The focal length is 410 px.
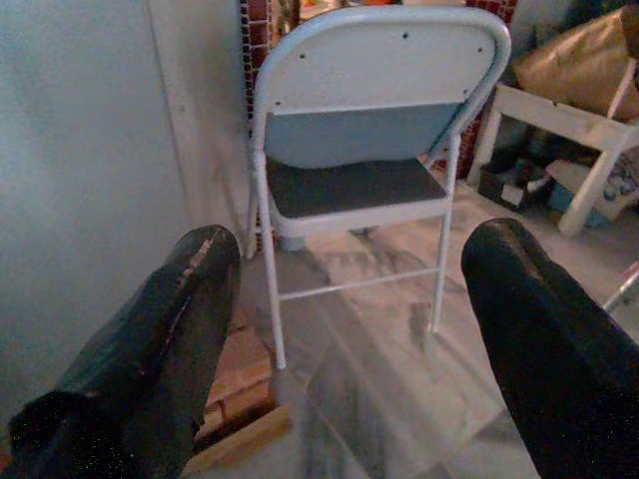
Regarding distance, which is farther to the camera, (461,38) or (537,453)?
(461,38)

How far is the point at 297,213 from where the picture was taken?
77.5 centimetres

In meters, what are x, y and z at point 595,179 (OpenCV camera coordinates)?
(0.900, -0.181, 1.316)

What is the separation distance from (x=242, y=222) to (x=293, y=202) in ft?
1.356

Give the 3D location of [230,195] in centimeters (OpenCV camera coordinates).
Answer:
(-23.2, -10.2, 104.9)

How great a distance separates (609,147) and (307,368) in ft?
3.731

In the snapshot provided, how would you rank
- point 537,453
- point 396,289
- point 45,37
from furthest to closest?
point 396,289, point 45,37, point 537,453

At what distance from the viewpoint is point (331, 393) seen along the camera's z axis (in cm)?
91.0

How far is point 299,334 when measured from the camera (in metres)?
1.035

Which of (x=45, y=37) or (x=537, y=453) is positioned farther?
(x=45, y=37)

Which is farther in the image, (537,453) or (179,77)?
(179,77)

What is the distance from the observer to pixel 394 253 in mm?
1299

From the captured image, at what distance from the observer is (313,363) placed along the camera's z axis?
970 mm

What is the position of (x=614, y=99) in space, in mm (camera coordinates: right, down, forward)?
(878, -403, 1203)

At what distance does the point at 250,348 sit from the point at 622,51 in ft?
4.285

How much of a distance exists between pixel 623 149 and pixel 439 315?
0.812m

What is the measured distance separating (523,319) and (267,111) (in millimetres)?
636

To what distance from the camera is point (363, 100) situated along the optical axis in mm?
682

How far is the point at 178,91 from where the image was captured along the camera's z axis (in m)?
0.521

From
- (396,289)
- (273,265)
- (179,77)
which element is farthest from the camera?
(396,289)

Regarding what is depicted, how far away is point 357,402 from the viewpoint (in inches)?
35.26

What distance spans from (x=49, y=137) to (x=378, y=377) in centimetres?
79.8

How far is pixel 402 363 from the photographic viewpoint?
0.979 metres
